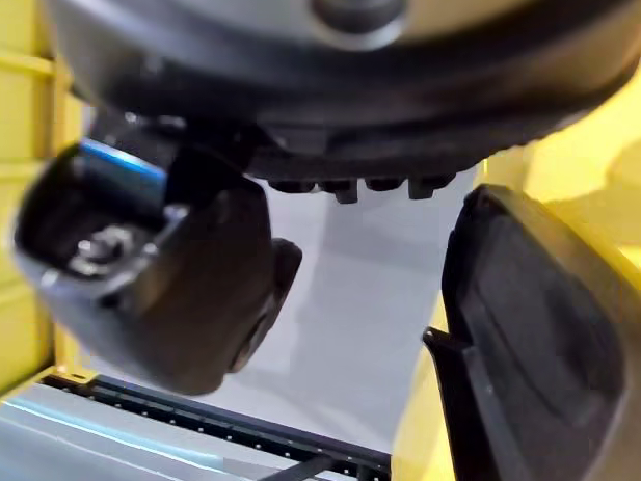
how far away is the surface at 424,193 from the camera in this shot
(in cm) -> 10.2 centimetres.
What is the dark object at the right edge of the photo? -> It looks like one of the gripper's black fingers, with an angled tip.
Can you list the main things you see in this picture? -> I can see a black gripper with two fingers, yellow plastic walls, a pale grey flat surface, and a grey bar with a dark dotted strip.
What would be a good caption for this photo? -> A black robot gripper reaches over a pale surface between yellow plastic walls.
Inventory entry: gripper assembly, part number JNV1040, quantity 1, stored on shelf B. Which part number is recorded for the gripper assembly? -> The gripper assembly is recorded under part number JNV1040.
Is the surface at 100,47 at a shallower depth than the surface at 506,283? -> Yes.
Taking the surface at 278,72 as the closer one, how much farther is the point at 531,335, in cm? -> 6.9 centimetres.
